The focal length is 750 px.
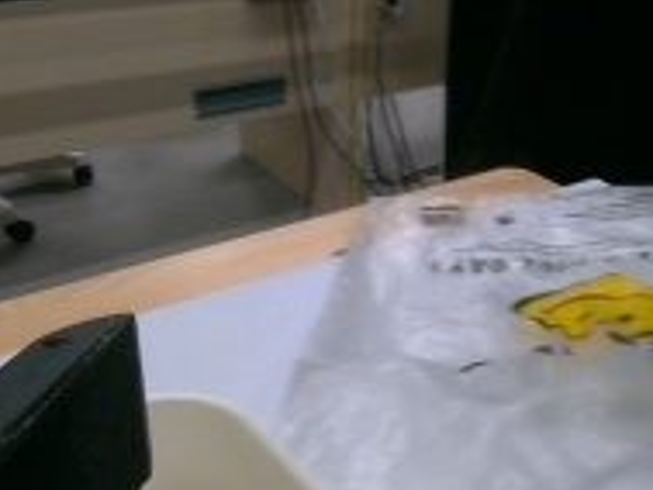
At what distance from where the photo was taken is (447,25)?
5.419ft

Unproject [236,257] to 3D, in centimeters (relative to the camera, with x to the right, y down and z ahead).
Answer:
(-7.0, 1.0, 60.3)

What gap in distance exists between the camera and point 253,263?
0.594 metres

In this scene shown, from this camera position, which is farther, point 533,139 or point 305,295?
point 533,139

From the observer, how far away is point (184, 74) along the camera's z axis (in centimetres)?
157.8

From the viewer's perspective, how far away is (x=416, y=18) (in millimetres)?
1766

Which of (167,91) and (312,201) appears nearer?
(167,91)

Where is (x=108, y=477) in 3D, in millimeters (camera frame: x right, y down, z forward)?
(-25, 27, 88)

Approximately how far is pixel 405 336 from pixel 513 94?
119.5cm

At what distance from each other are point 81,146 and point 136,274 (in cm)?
103.3

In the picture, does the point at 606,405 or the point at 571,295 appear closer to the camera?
the point at 606,405

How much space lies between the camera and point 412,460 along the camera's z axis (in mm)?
375

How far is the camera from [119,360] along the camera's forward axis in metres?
0.091

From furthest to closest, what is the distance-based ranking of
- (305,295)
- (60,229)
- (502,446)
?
1. (60,229)
2. (305,295)
3. (502,446)

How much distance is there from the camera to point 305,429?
39.7cm

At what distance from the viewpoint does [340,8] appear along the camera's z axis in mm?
1668

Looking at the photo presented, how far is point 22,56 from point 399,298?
114.2cm

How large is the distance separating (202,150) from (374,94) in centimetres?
76.4

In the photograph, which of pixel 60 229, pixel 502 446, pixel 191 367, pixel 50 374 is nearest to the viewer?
pixel 50 374

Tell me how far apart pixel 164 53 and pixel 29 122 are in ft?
0.940

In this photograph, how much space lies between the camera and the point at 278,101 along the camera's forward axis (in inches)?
67.22

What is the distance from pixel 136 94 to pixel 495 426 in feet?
4.269

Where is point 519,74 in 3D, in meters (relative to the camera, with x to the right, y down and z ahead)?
(0.395, -0.347, 1.523)
